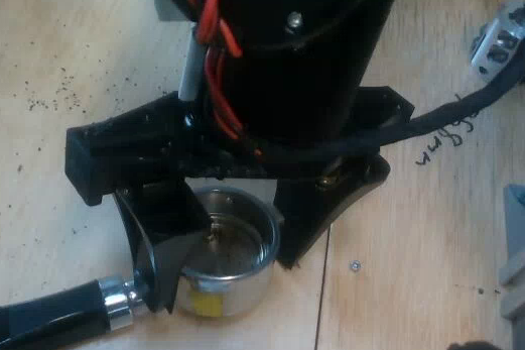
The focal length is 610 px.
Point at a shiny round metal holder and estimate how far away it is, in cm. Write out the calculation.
Position in the image: (250, 281)
Edges: (219, 317), (241, 190)
Size in the image = √((241 − 219)² + (317 − 190)²) = 129 px
Physical size ≈ 6.3 cm
Distance = focal length × physical size / size in the image = 610 × 6.3 / 129 = 29.8 cm
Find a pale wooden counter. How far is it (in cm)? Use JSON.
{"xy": [397, 297], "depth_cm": 32.5}
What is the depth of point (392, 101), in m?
0.264
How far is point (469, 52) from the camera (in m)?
0.410
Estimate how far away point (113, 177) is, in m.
0.219
